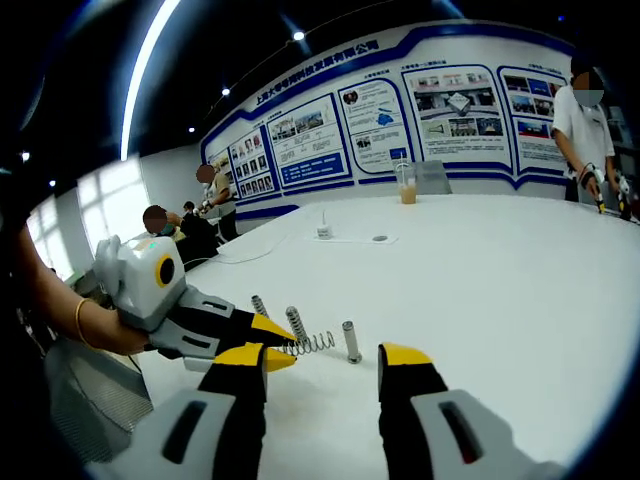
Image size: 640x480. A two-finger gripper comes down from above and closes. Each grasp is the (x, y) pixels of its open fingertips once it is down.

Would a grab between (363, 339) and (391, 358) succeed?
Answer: No

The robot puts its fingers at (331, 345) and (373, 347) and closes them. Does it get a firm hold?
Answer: Yes

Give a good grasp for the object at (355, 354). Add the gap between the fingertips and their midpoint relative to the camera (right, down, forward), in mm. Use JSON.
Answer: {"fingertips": [[336, 338], [368, 350]], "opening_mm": 42, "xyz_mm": [31, 106, 210]}

